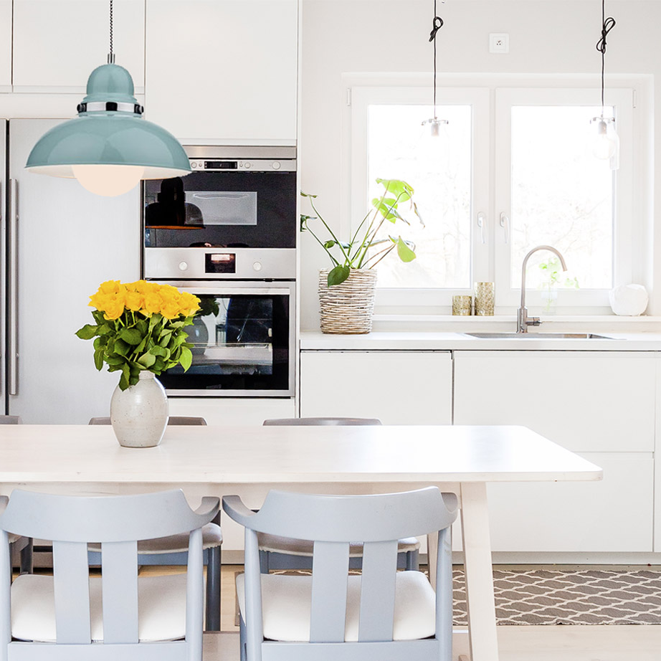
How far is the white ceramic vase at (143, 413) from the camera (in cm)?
226.0
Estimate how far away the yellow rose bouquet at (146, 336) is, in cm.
221.1
